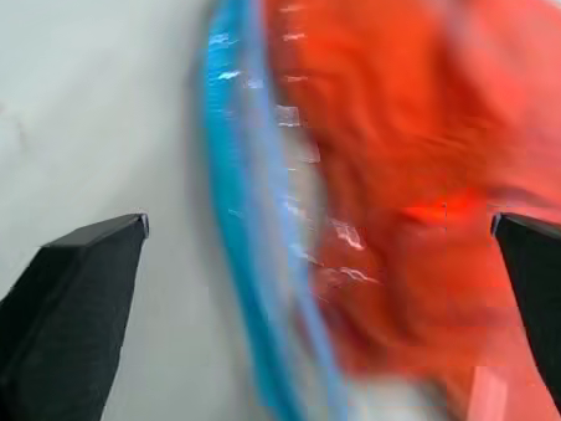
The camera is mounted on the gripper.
Measured in 3D, the distance from pixel 413,348 to pixel 435,369 is 10 mm.
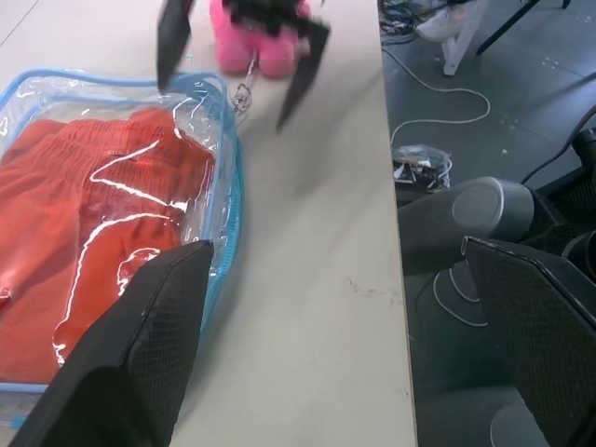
Measured in 3D, the distance from pixel 49,317 to pixel 501,330 is 222 mm.
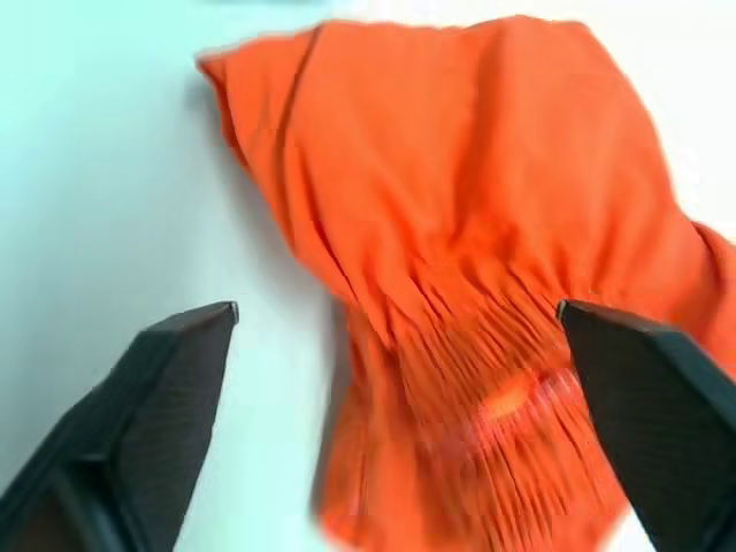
Measured in 3D, the distance from pixel 212,349 to pixel 683,280 is 171 mm.
